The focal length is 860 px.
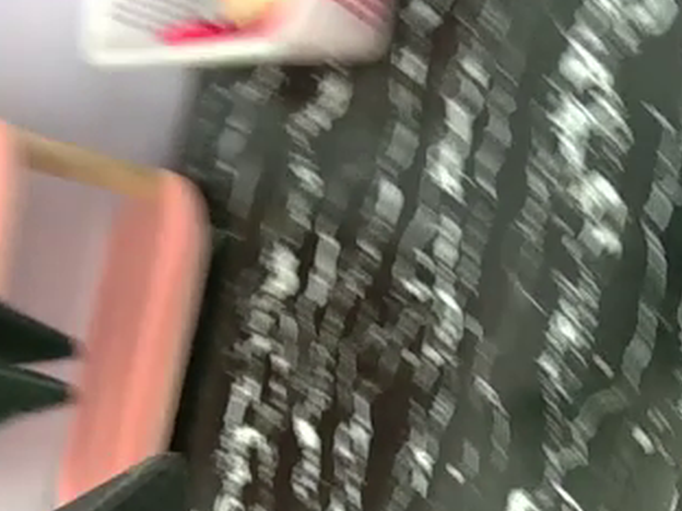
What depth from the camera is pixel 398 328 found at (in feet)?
1.98

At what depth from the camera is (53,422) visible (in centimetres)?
92.7

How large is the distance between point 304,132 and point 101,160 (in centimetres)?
20.2

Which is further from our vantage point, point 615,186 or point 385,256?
point 385,256

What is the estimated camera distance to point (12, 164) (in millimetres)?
710

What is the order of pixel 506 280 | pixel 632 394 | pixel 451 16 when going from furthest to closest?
pixel 451 16 → pixel 506 280 → pixel 632 394

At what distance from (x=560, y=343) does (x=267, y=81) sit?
41.4 cm

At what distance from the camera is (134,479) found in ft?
0.43

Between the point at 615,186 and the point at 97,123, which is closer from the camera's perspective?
the point at 615,186

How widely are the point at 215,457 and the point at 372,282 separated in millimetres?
233

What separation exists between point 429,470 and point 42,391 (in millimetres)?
241

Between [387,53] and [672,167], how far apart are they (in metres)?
0.28

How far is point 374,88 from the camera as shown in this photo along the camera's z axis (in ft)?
2.22

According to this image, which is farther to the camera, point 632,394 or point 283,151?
point 283,151

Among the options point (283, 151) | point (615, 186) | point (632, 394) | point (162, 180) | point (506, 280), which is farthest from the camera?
point (162, 180)

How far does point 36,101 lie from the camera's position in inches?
34.21

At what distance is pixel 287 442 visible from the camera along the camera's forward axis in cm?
67.2

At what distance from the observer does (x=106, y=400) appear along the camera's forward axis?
0.86 metres

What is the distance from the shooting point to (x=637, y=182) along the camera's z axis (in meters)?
0.48

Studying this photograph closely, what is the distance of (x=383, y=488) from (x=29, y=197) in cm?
48.6

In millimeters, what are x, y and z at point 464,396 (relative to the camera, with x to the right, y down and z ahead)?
(79, 91, 541)

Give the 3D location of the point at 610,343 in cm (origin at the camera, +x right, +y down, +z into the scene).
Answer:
(15.1, 4.9, 46.6)

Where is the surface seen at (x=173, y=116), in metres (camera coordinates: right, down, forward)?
(-0.169, -0.139, 0.925)
